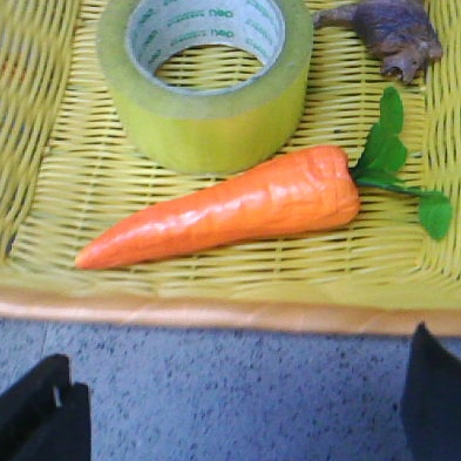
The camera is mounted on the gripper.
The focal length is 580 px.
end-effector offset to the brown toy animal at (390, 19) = 8.4 centimeters to the right, 6.9 centimeters up and 25.0 centimeters forward.
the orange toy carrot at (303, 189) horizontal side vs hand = Right.
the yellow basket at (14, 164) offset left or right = 11.9 centimeters to the left.
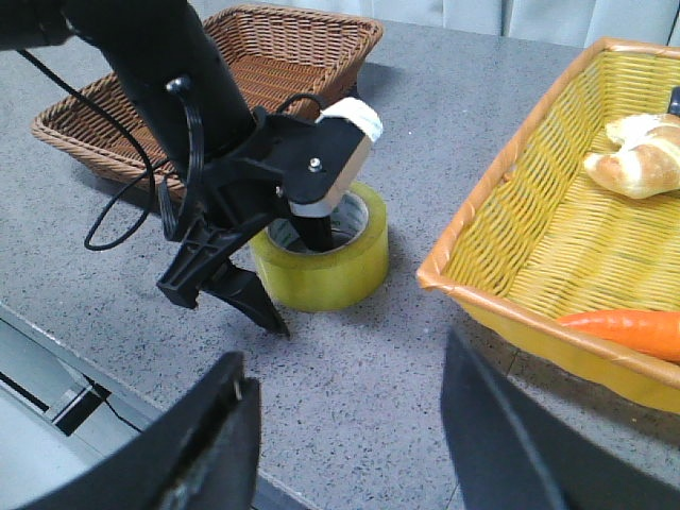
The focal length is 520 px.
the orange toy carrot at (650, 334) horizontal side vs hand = Right.
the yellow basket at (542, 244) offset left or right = 15.6 centimeters to the right.
